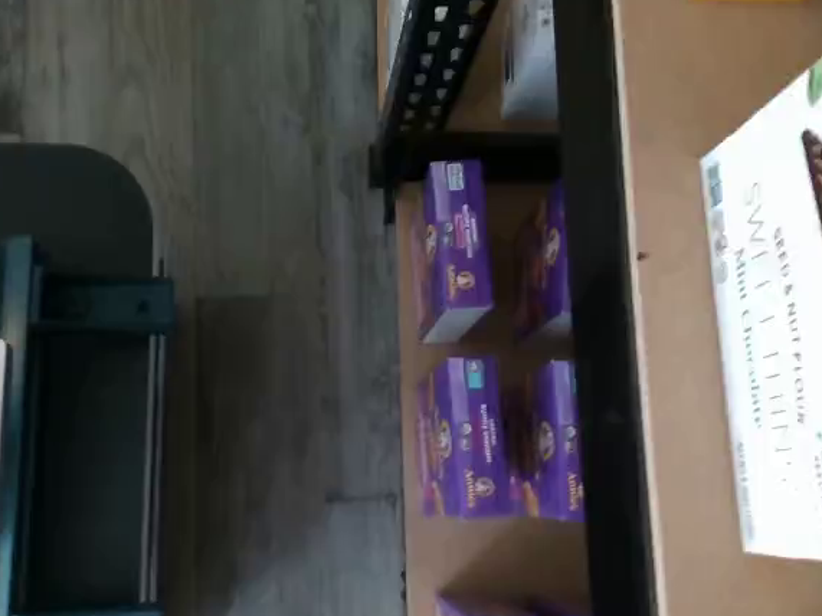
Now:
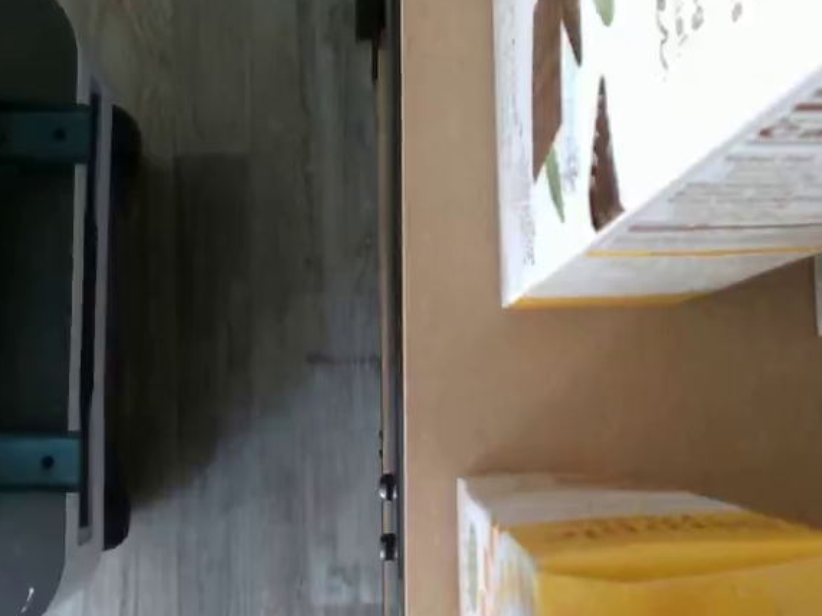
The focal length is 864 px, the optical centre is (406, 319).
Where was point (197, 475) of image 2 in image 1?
out of view
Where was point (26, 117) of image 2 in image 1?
[110, 290]
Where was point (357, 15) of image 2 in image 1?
[374, 169]
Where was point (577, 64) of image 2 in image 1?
out of view
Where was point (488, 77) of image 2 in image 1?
[717, 352]
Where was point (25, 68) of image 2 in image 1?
[102, 239]
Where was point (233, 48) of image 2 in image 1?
[252, 195]
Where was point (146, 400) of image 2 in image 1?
[163, 545]
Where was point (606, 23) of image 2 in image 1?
out of view
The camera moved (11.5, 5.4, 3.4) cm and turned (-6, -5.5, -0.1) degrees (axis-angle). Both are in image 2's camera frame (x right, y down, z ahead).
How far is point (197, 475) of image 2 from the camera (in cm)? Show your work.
In image 1: out of view, so can't triangulate
Depth ≈ 95.7 cm
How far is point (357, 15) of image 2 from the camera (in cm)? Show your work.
In image 1: (374, 169)
Lens distortion: small
With the camera's turn undone = (374, 169) rotated by (6, 5.5, 0.1) degrees = (458, 73)
Parallax in x = 458 − 357 = 101 px
Pixels from centre = 458 − 406 = 52 px
Depth = (focal length × move right − pixels from centre × move ahead) ÷ parallax = (864 × 11.5 − 52 × 3.4) ÷ 101 = (9936 − 176.8) ÷ 101 = 9759.2 ÷ 101 = 96.6 cm
